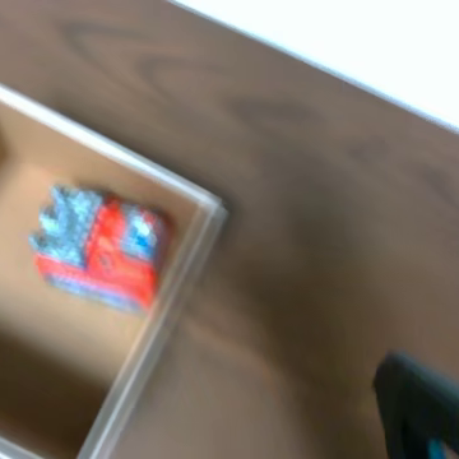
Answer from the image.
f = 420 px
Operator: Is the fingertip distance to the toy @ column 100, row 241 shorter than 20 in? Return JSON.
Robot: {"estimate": true}
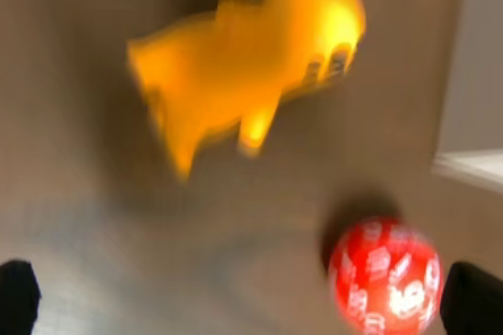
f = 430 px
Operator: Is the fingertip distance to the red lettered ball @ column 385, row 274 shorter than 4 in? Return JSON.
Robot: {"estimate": false}
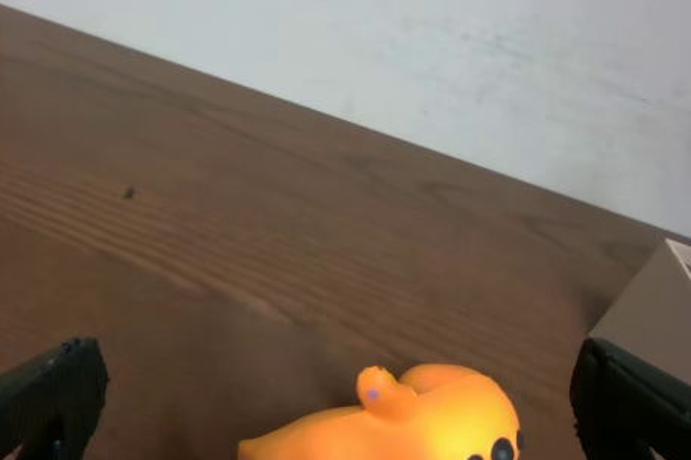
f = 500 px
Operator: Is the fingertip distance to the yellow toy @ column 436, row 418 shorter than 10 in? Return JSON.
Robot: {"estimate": true}
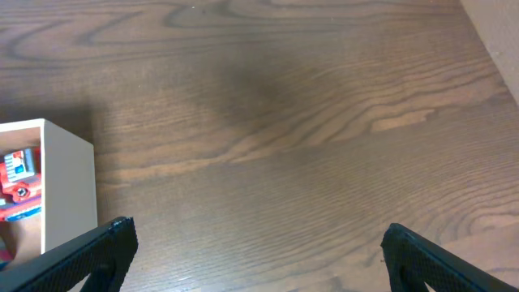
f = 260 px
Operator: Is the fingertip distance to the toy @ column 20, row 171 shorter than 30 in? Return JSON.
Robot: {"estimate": true}
